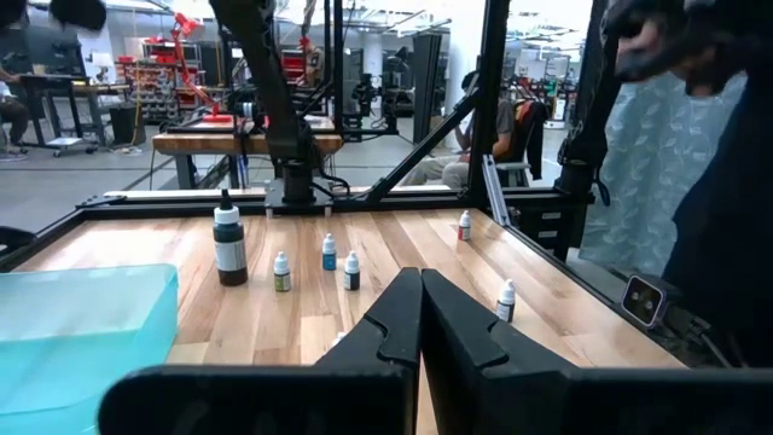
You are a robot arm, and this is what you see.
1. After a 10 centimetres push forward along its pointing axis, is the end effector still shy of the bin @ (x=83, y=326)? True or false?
true
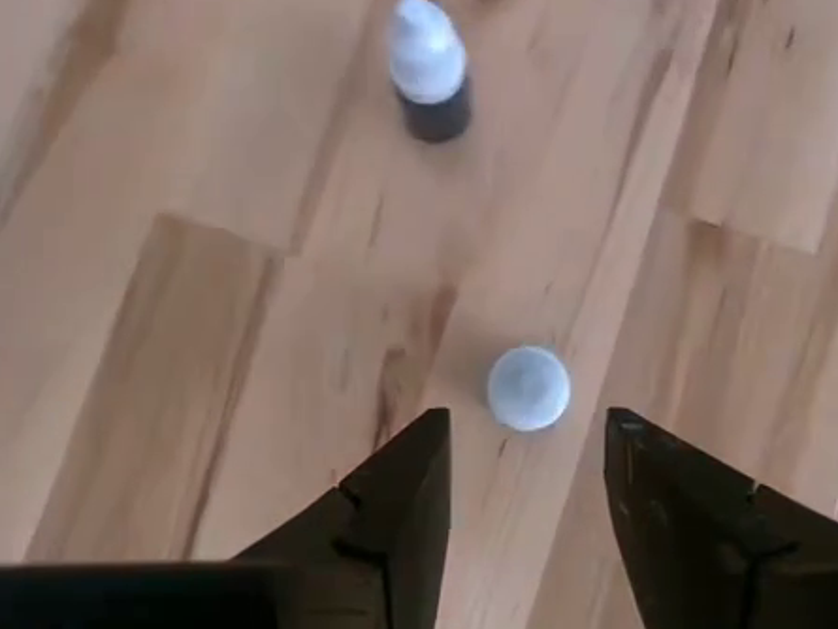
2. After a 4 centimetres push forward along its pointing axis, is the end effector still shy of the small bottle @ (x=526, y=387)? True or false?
false
